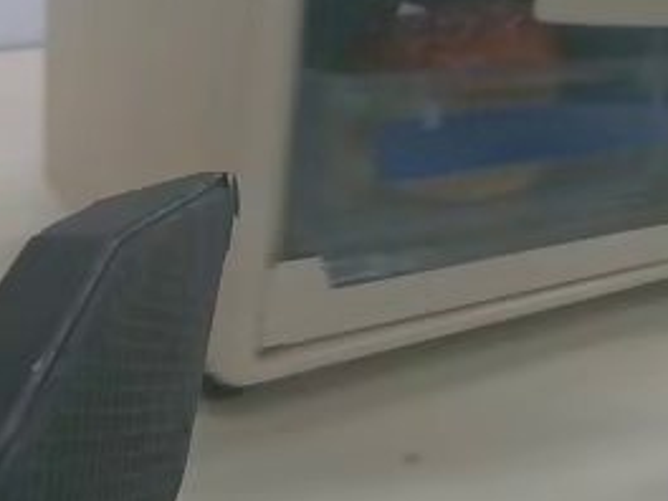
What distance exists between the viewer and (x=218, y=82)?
11.14 inches

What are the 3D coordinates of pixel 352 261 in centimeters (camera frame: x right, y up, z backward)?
(0.7, -0.3, -31.2)

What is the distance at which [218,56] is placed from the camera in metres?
0.280

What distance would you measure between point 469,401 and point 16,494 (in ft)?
0.936

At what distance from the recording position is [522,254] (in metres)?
0.352

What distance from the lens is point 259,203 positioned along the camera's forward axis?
0.283 m

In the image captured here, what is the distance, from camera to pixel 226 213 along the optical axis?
10.4 cm

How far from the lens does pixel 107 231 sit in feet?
0.264

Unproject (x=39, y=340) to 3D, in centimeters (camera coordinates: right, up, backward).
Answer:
(-1.9, -0.6, -7.0)

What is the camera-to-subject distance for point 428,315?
33.1cm

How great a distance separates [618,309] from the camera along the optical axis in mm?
406

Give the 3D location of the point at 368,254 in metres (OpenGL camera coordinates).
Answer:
(0.011, -0.001, -0.315)

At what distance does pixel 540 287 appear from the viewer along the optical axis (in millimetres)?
360
